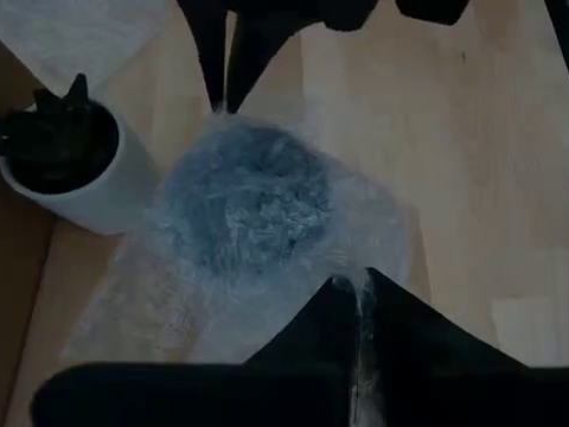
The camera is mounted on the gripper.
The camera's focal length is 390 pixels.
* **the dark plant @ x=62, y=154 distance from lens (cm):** 24
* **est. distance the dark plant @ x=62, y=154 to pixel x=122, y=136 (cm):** 3
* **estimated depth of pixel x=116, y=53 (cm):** 36
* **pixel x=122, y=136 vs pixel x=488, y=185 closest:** pixel x=122, y=136
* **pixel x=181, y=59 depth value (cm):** 35
